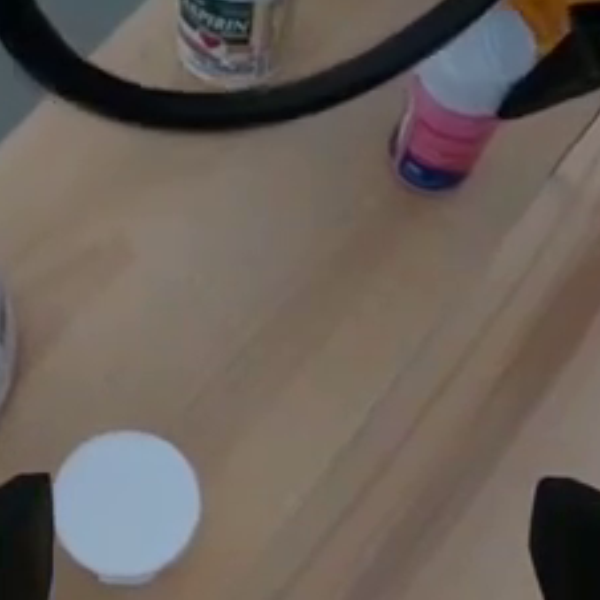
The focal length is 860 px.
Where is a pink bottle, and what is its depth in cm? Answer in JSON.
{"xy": [465, 78], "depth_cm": 30.2}
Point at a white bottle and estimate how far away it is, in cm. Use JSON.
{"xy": [240, 33], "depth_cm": 35.0}
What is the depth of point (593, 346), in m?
0.515
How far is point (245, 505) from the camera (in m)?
0.327
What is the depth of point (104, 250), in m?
0.356
